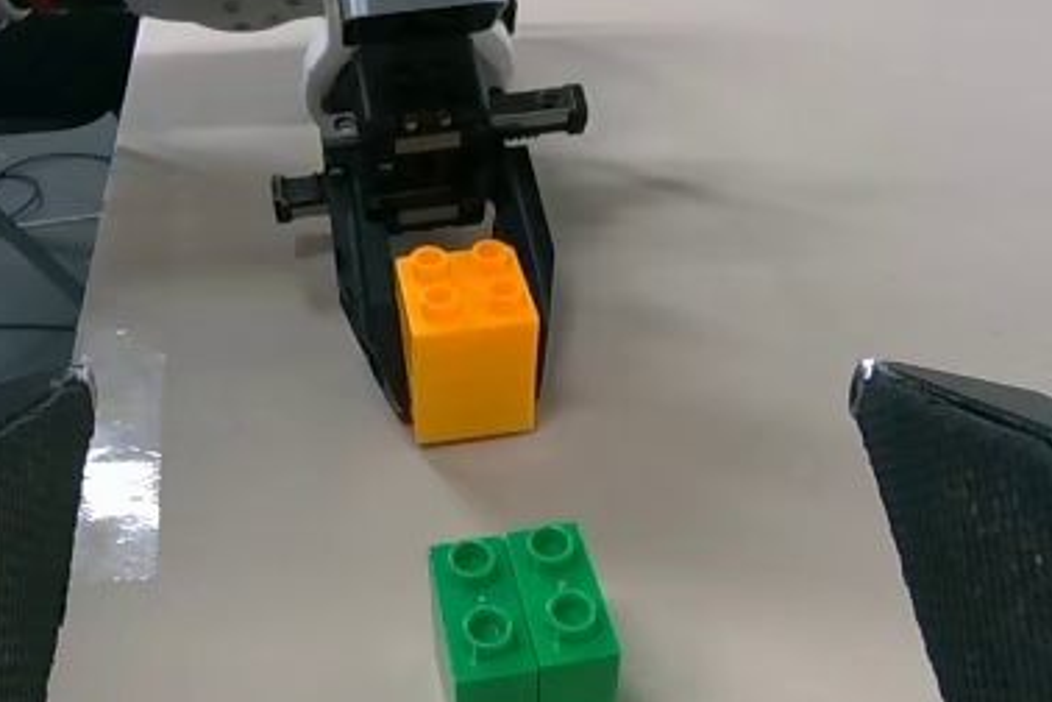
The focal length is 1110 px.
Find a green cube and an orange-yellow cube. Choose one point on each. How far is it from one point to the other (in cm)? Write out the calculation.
Green cube: pixel (555, 572), depth ≈ 20.6 cm
Orange-yellow cube: pixel (468, 307), depth ≈ 26.4 cm
Difference in the image plane ≈ 4.9 cm
Depth difference = 26.4 - 20.6 = 5.8 cm
Distance = √(difference in the image plane² + depth difference²) = √(4.9² + 5.8²) = 7.6 cm
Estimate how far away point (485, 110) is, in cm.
30.8
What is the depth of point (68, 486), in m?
0.090
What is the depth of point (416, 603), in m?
0.244
